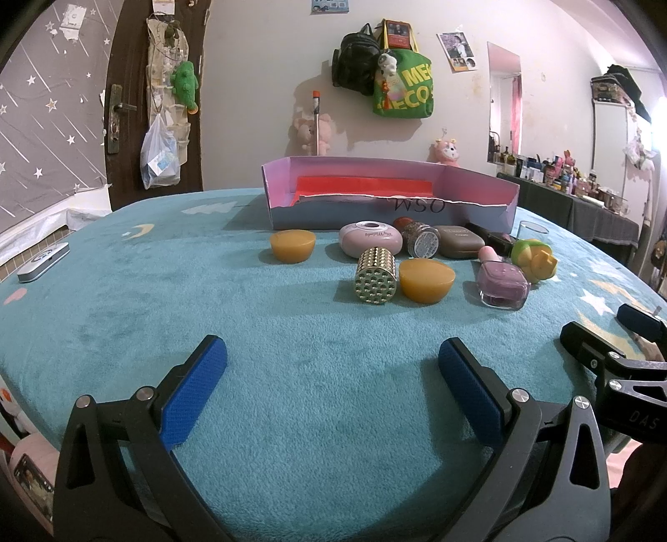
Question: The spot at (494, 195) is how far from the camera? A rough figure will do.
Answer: 31cm

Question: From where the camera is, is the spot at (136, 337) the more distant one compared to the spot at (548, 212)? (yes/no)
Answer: No

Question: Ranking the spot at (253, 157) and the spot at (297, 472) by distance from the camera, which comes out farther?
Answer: The spot at (253, 157)

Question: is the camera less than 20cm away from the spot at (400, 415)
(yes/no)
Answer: Yes

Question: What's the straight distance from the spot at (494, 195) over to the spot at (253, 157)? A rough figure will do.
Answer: 129cm

